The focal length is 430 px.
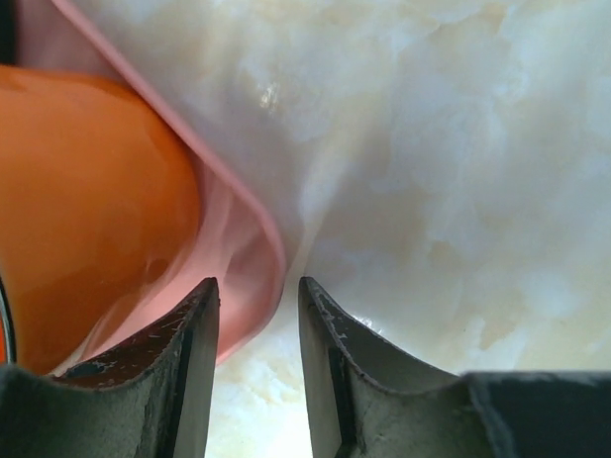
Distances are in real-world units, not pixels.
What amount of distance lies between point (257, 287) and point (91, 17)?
11.0cm

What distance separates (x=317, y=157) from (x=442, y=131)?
0.125 ft

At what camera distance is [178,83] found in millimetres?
141

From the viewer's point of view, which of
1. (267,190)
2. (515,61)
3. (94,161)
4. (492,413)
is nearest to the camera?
(492,413)

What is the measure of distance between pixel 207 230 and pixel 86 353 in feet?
0.201

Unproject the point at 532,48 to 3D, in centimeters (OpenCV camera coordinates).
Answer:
(6.0, -4.8, 11.8)

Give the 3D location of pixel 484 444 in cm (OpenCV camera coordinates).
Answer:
(1.3, 1.6, 3.3)

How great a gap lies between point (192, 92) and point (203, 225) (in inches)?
1.77

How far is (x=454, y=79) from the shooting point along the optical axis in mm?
124

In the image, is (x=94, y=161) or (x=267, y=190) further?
(x=267, y=190)

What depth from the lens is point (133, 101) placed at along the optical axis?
5.26 inches

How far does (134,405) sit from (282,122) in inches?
4.11

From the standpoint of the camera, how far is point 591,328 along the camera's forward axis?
138 mm

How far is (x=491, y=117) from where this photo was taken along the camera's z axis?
0.125m

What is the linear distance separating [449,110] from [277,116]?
5.1 centimetres

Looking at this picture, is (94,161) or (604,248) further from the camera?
(604,248)

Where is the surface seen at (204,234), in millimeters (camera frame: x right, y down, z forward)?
(-36, 2, 149)

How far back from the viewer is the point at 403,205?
0.138 metres

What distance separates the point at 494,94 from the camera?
0.123 m

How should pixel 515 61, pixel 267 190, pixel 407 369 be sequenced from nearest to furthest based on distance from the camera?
pixel 407 369
pixel 515 61
pixel 267 190

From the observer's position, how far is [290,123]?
0.137m

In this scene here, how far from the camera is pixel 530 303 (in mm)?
139

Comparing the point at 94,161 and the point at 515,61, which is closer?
the point at 94,161
